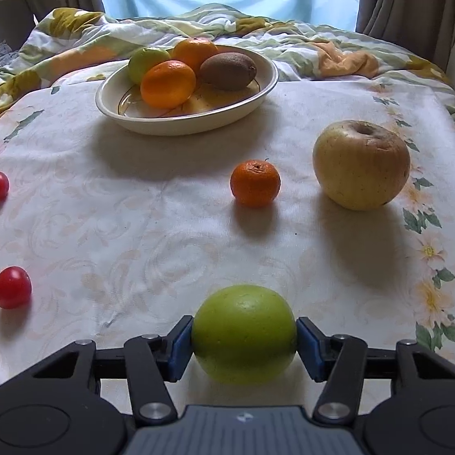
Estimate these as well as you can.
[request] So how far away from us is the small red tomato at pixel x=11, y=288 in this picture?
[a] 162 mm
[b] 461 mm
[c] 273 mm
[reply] [a]
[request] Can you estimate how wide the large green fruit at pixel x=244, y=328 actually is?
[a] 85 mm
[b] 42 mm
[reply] [b]
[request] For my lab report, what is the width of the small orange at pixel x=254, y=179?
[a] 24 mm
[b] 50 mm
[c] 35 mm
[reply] [c]
